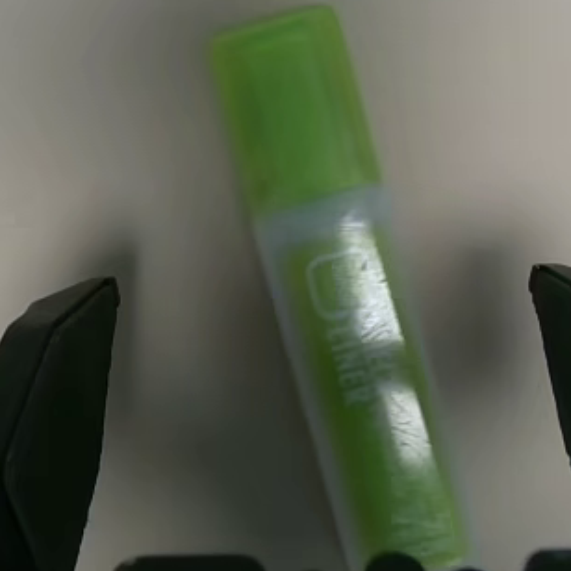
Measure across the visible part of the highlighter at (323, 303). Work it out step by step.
True size ≈ 2.2 cm
Edges: (277, 315), (394, 286)
Apparent size = √((394 − 277)² + (315 − 286)²) = 121 px
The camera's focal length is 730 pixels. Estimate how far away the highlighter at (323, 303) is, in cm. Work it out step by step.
Depth = focal length × true size / apparent size = 730 × 2.2 / 121 = 13.3 cm
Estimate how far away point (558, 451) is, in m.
0.139
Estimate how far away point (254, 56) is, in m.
0.132
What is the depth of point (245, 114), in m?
0.135
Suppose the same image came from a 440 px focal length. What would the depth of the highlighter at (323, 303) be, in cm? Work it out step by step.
Depth = focal length × true size / apparent size = 440 × 2.2 / 121 = 8.0 cm
